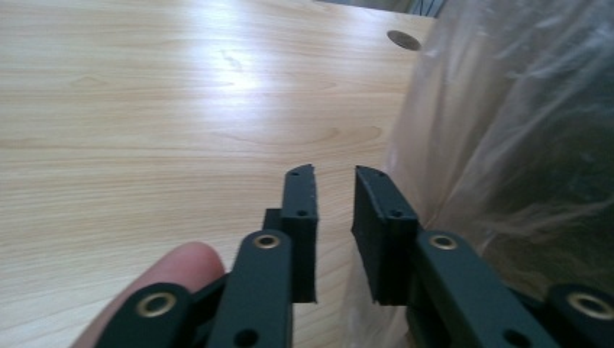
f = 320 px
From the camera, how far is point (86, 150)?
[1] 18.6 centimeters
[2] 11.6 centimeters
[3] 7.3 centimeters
1
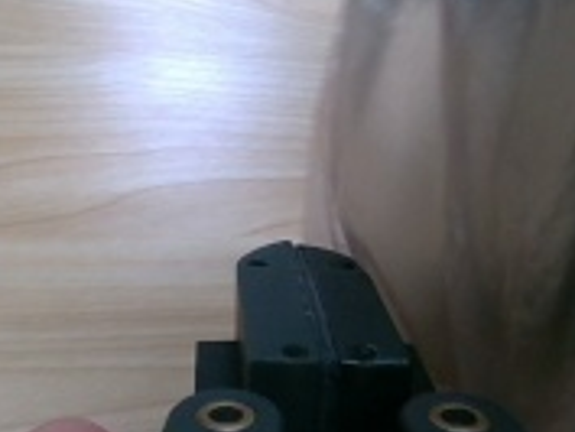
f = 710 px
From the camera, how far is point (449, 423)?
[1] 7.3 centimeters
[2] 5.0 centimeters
1
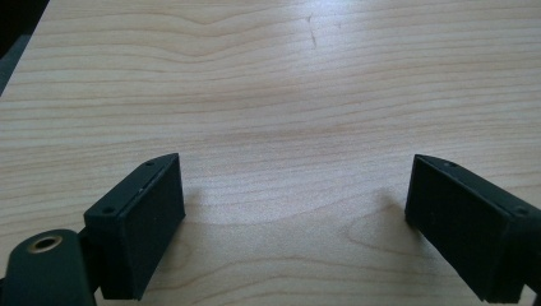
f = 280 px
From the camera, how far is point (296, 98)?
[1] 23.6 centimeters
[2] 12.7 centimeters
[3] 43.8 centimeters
2
